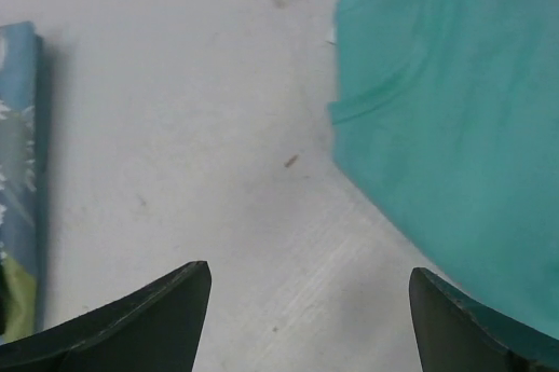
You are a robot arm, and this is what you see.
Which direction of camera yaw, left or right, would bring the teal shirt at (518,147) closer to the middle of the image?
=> right
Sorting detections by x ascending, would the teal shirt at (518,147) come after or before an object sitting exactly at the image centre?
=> after
